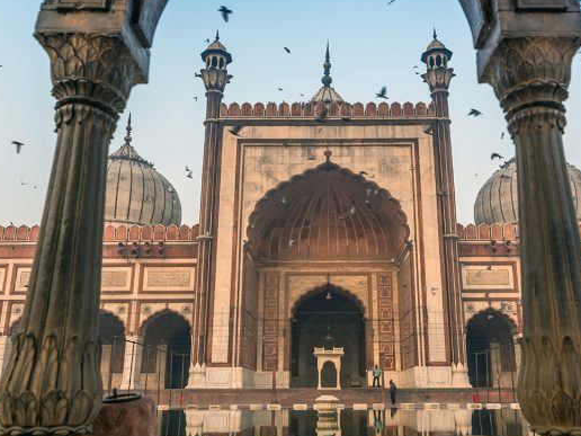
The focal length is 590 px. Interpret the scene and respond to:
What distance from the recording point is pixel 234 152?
23.8 metres

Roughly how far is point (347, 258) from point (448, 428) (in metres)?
15.6

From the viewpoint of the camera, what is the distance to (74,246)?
11.1 feet

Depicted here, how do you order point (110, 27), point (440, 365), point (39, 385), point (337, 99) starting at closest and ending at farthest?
1. point (39, 385)
2. point (110, 27)
3. point (440, 365)
4. point (337, 99)

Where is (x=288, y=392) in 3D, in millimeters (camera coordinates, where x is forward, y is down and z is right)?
(20397, 6089, -39)

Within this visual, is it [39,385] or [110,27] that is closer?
[39,385]

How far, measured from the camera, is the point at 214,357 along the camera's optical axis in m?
21.3

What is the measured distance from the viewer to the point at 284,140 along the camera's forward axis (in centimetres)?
2379

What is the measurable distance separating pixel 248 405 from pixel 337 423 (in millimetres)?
7838

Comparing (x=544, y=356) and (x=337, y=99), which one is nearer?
(x=544, y=356)

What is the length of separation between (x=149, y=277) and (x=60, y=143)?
20598mm

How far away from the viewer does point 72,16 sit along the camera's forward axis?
149 inches

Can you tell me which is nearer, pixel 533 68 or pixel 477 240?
pixel 533 68

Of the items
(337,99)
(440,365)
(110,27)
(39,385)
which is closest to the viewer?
(39,385)

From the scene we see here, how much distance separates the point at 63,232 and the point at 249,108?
21516 mm

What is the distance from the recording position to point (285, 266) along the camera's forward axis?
84.3 ft

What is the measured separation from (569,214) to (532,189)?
25 cm

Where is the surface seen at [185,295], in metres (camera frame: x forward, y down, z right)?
(23.21, 3.05, -4.09)

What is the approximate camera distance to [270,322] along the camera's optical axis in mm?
24913

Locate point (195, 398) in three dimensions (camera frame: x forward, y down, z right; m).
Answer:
(20.27, 6.19, -3.24)

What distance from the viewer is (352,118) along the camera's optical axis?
2347cm

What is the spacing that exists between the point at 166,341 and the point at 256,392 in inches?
280

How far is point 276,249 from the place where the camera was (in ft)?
85.0
